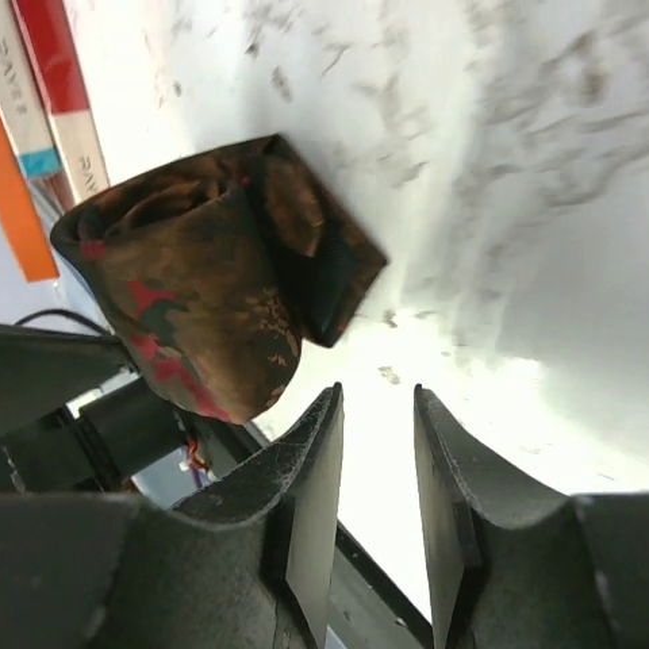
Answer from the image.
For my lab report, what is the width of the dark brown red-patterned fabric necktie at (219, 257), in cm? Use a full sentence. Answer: In reality, the dark brown red-patterned fabric necktie at (219, 257) is 8.1 centimeters wide.
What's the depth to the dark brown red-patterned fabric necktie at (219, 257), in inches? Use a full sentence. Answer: The camera sees the dark brown red-patterned fabric necktie at (219, 257) at a depth of 5.9 inches.
